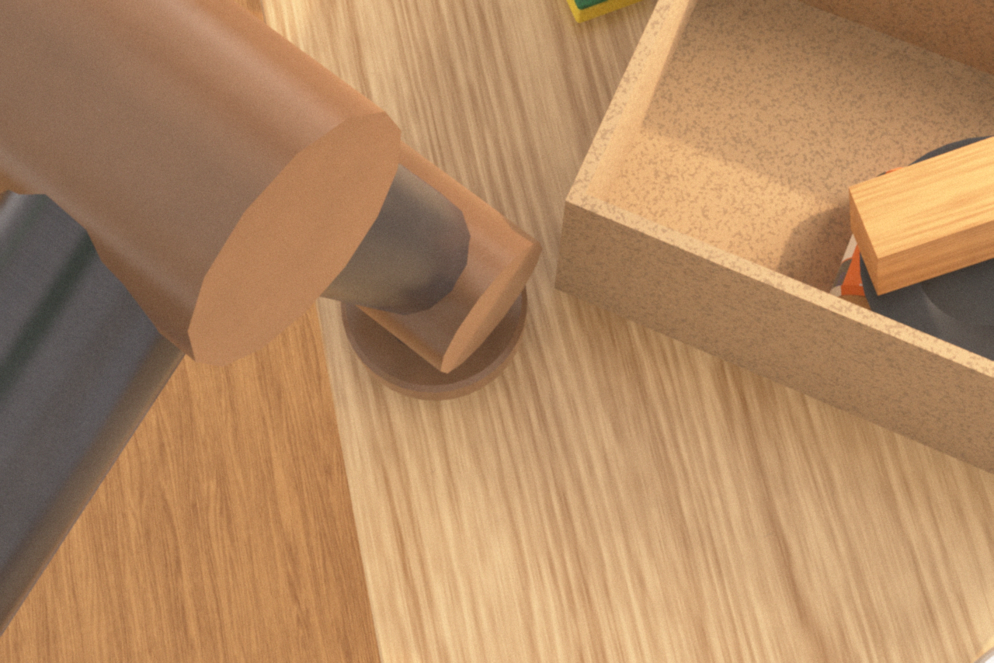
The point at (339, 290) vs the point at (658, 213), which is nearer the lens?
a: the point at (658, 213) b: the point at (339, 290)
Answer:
b
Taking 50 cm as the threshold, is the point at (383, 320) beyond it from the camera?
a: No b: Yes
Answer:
b
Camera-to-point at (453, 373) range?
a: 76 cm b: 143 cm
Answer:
a
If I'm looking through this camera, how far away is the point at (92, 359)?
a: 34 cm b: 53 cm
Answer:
a
